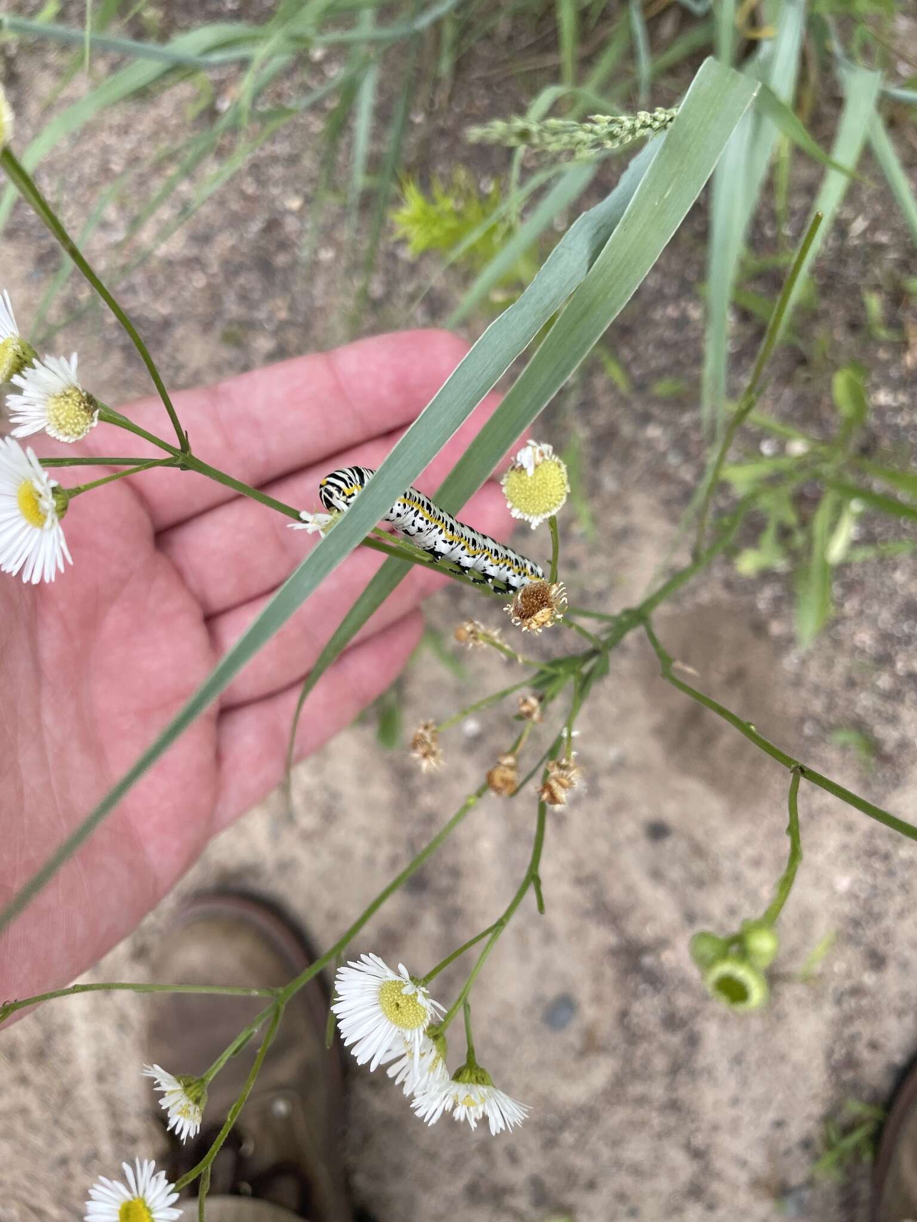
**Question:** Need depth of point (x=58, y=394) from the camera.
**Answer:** 16.3 centimetres

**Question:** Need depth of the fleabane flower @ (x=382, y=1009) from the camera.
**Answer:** 17.7 centimetres

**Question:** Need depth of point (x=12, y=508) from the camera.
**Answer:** 16.2 centimetres

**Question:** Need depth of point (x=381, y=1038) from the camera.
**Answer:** 17.6 centimetres

